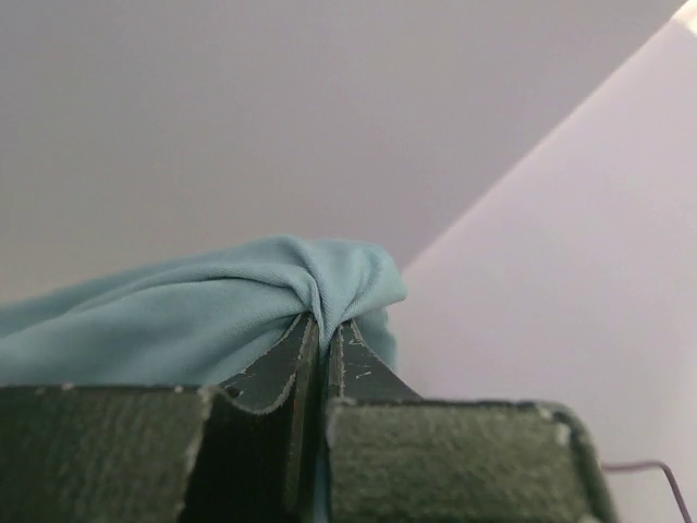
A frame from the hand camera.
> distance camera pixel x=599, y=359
That's 0.753 m.
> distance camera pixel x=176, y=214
That's 0.607 m.
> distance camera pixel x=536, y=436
That's 0.032 m.
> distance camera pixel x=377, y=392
That's 0.077 m.
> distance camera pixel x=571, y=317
That's 0.790 m.
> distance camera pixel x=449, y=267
That's 0.973 m.
